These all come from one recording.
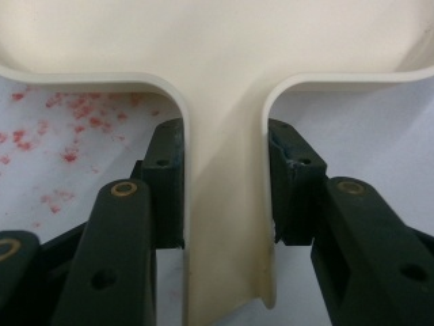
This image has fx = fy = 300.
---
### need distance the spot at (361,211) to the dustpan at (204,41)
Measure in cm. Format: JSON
{"value_cm": 7.4}

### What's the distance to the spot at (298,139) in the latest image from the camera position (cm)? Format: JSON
{"value_cm": 8.4}

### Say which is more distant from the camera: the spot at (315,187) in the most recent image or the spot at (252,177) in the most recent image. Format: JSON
{"value": "spot at (252,177) in the most recent image"}

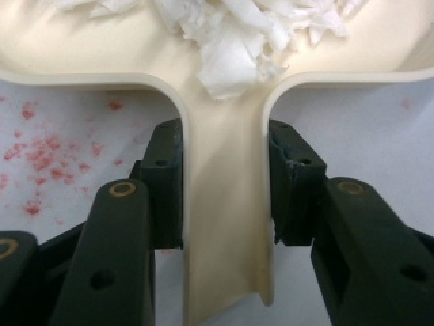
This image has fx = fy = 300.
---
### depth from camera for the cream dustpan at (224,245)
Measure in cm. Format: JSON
{"value_cm": 9.5}

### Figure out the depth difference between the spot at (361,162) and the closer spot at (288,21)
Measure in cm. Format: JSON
{"value_cm": 2.3}

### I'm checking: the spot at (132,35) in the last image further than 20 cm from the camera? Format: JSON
{"value": false}

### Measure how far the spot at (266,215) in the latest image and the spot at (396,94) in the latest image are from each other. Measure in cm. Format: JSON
{"value_cm": 7.6}

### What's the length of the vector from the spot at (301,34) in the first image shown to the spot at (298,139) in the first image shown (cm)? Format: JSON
{"value_cm": 4.3}

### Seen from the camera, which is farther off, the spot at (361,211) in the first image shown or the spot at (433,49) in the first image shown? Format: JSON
{"value": "spot at (433,49) in the first image shown"}

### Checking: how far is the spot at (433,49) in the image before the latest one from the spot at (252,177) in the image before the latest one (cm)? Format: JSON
{"value_cm": 7.6}

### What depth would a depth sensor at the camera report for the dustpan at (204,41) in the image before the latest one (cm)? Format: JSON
{"value_cm": 10.2}

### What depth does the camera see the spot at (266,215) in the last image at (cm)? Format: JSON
{"value_cm": 8.6}

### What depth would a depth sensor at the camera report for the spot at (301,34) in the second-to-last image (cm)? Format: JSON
{"value_cm": 10.3}

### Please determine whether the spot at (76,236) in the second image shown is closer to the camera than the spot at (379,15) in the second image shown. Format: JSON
{"value": true}

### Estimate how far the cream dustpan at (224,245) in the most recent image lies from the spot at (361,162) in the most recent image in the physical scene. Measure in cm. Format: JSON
{"value_cm": 6.5}

